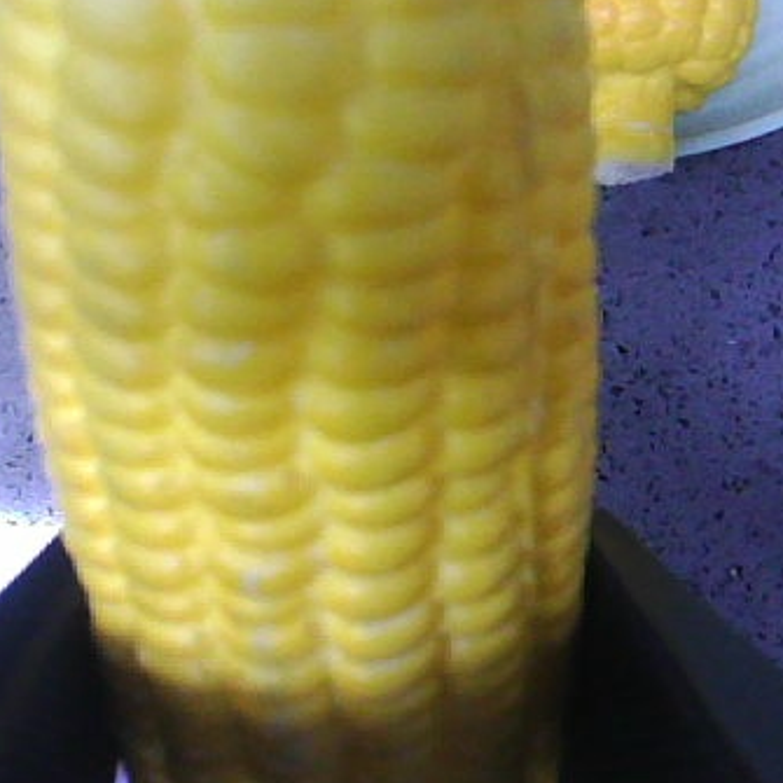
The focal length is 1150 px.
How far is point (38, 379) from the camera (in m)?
0.085
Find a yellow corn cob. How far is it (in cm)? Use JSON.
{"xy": [286, 3], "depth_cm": 6.5}
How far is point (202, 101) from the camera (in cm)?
6.8
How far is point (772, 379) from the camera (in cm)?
24.3
